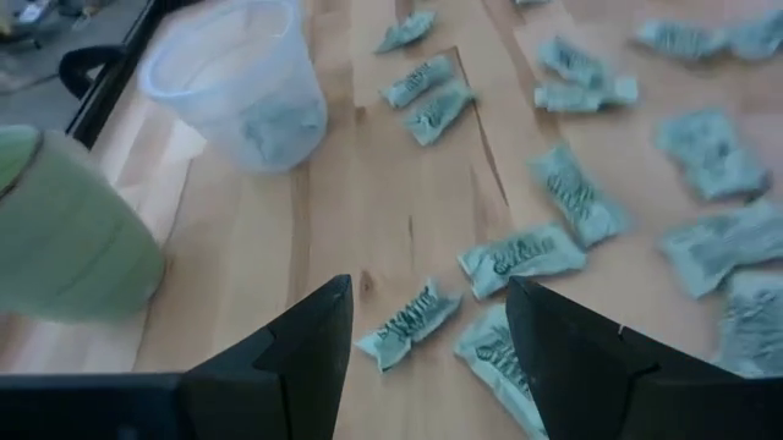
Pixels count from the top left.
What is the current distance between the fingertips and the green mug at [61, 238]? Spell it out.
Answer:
Nineteen centimetres
